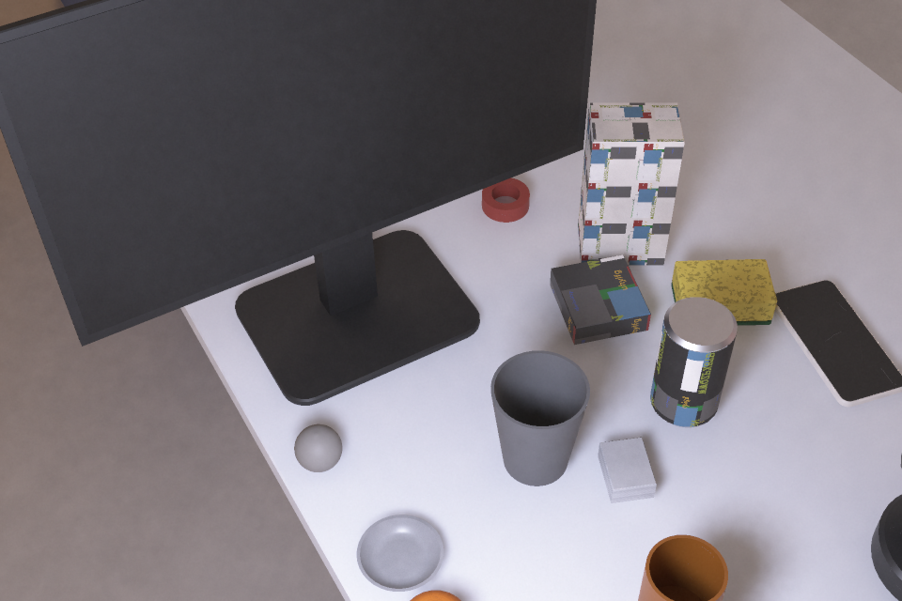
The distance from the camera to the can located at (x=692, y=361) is 1094 millimetres.
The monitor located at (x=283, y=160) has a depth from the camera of 1072 millimetres.
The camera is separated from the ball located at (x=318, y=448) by 1112 millimetres.
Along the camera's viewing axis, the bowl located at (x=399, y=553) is 1080 millimetres out.
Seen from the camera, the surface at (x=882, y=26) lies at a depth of 2621 millimetres.
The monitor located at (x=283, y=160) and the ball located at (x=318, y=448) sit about 263 millimetres from each other.
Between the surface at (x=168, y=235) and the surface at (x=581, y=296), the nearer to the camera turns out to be the surface at (x=168, y=235).
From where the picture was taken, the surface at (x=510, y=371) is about 1100 millimetres away.
